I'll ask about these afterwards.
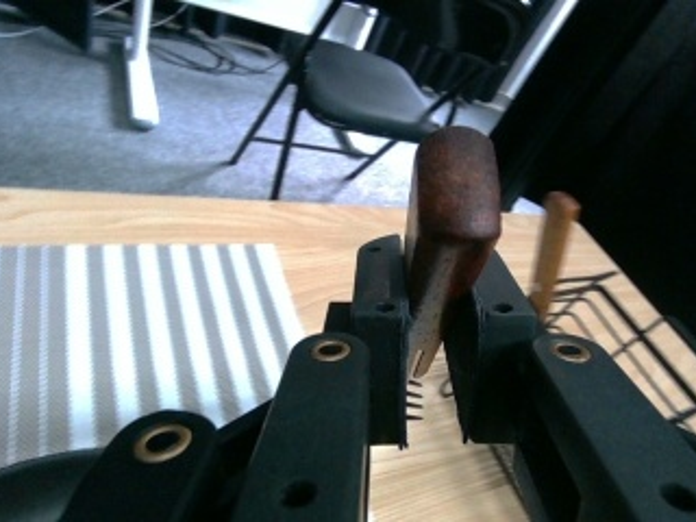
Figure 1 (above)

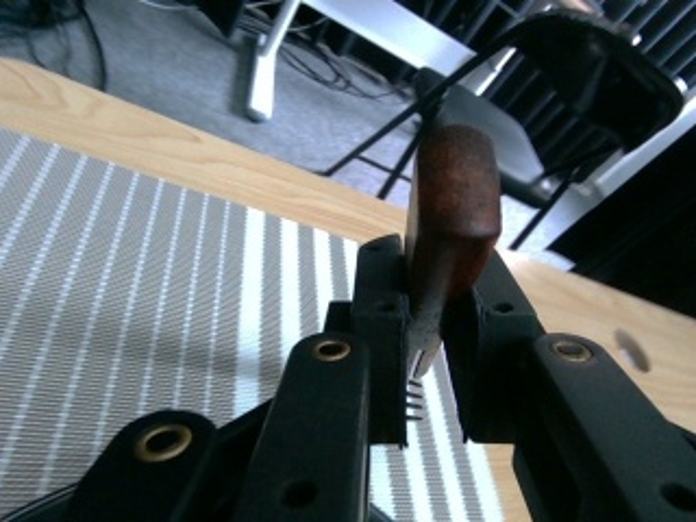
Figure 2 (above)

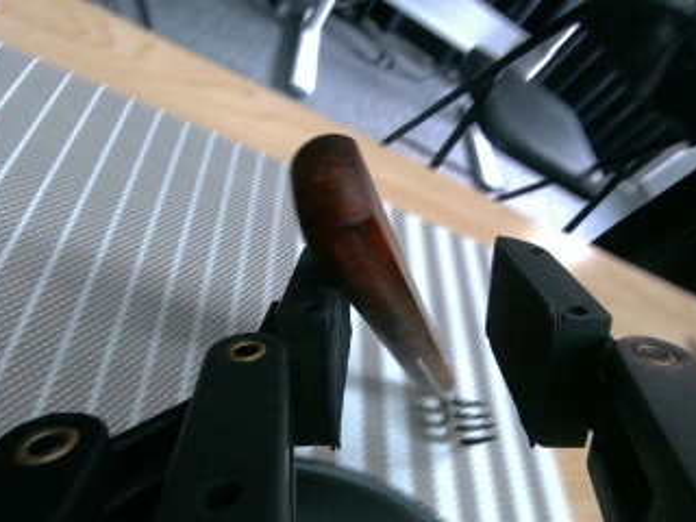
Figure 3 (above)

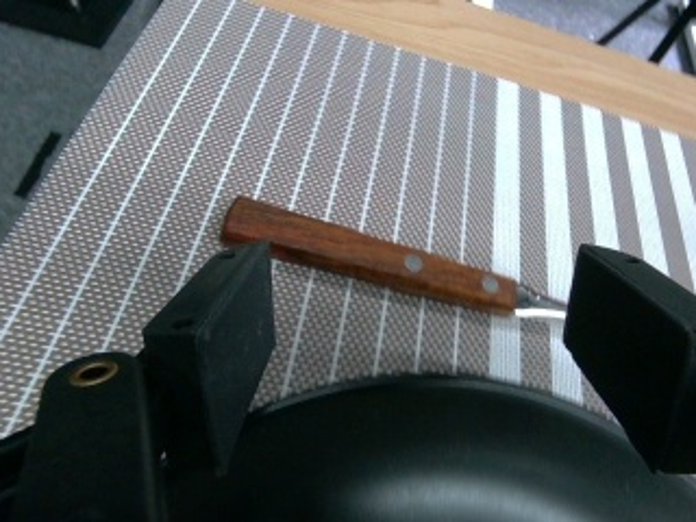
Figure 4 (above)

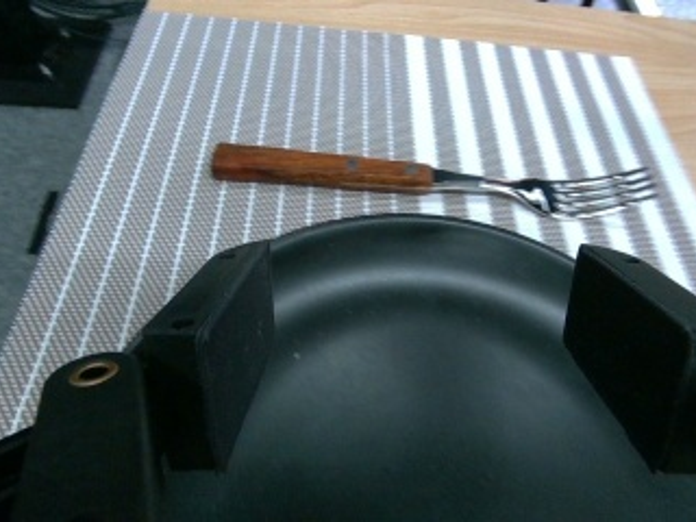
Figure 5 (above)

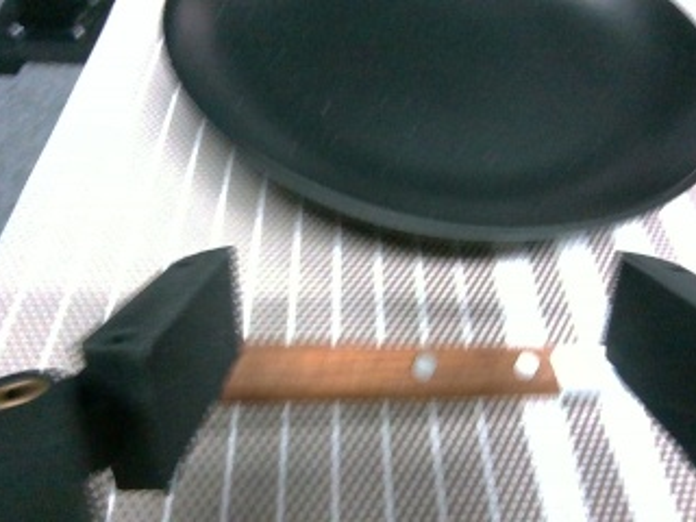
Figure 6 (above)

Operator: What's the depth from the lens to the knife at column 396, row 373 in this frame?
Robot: Roughly 0.12 meters
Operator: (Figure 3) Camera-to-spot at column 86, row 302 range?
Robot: Roughly 0.17 meters
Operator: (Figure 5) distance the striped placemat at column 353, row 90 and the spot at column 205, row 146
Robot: Roughly 0.09 meters
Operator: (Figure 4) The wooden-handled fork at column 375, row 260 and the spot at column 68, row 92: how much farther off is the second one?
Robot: Roughly 0.76 meters
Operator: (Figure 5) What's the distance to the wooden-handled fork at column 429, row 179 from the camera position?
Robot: Roughly 0.21 meters
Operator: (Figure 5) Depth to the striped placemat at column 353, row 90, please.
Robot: Roughly 0.26 meters
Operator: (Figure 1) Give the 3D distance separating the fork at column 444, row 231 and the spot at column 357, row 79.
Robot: Roughly 1.18 meters
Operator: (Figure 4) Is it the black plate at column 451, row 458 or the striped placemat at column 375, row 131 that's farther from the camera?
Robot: The striped placemat
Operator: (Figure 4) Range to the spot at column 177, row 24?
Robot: Roughly 0.20 meters
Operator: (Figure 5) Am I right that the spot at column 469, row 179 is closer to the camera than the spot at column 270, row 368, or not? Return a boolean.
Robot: False
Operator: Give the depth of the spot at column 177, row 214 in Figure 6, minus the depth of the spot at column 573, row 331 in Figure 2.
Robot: -0.25 meters
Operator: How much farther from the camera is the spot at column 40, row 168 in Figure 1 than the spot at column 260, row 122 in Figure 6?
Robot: 1.04 meters
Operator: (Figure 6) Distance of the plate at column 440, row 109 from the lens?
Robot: Roughly 0.18 meters
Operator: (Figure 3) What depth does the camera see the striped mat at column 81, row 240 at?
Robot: Roughly 0.18 meters
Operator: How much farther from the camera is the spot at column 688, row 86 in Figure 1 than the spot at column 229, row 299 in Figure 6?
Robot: 1.19 meters
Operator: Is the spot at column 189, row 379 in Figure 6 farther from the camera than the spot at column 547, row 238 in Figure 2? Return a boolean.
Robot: False
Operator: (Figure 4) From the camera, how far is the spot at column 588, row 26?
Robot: Roughly 1.39 meters
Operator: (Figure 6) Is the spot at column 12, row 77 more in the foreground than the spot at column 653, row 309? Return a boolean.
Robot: False
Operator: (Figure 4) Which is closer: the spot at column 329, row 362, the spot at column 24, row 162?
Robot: The spot at column 329, row 362
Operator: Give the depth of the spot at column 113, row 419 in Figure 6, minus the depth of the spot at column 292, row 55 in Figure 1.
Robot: -1.97 meters
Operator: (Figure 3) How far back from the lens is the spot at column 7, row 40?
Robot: Roughly 0.21 meters
